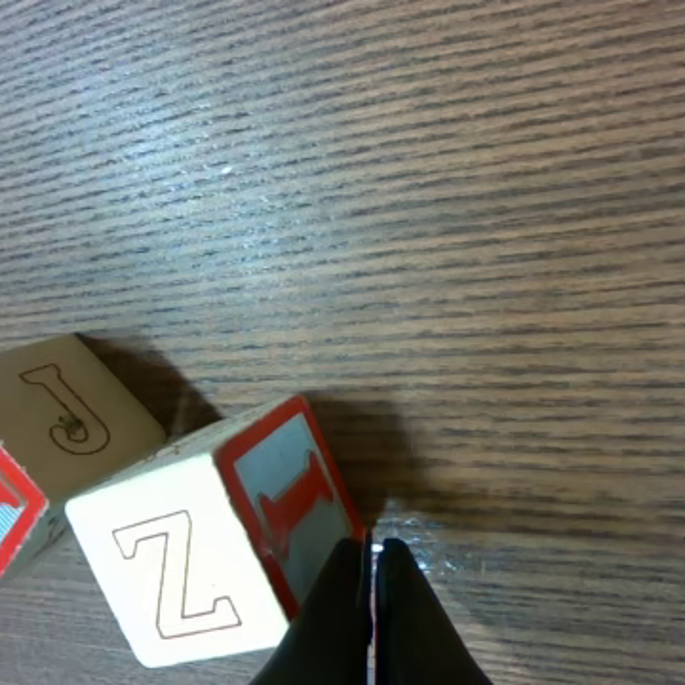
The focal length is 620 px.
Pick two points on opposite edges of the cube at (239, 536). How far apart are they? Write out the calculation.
Physical size ≈ 4.0 cm
Endpoints: (107, 598), (343, 488)
Size in the image = √((343 - 107)² + (598 - 488)²) = 260 px
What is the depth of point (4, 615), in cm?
15.1
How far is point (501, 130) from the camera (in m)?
0.09
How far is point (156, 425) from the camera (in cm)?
12.1
